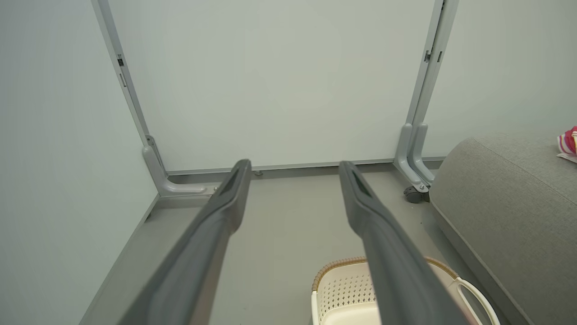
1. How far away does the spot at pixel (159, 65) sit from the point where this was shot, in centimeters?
Somewhere near 66.1 cm.
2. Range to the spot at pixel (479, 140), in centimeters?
Maybe 53.5 cm.
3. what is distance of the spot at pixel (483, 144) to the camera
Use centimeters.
Maybe 51.9 cm.
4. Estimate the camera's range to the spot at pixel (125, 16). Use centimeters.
The depth is 58.7 cm.
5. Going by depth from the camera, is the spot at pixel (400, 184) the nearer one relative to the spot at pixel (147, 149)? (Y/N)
N
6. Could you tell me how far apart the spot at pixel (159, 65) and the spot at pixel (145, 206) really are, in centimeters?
About 43.1 cm apart.
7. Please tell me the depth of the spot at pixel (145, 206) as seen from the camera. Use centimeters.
I'd say 65.9 cm.
